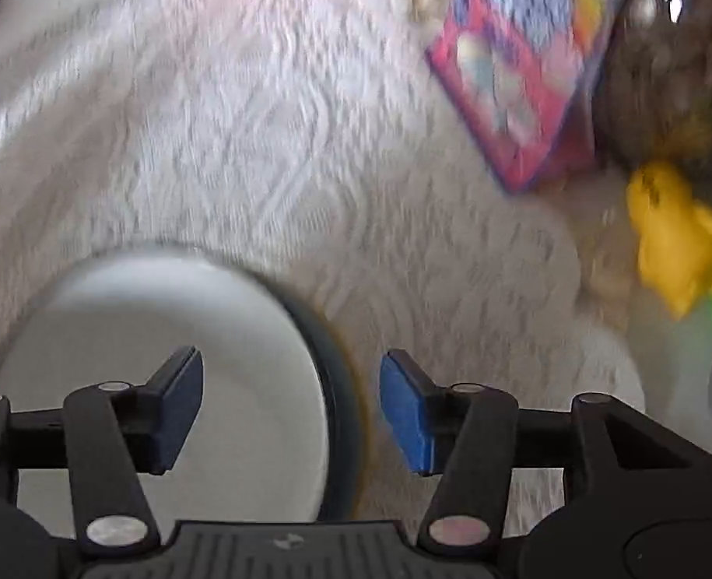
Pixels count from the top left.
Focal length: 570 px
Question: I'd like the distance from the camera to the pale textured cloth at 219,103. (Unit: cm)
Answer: The depth is 36.3 centimeters.

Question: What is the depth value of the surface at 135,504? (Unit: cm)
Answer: Roughly 6.1 centimeters.

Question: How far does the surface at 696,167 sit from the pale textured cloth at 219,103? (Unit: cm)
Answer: It's about 29.2 centimeters.

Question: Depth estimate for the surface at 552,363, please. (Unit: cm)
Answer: It's about 25.3 centimeters away.

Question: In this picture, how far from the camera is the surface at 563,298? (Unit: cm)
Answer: Its depth is about 26.2 centimeters.

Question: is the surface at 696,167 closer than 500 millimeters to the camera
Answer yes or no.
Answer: yes

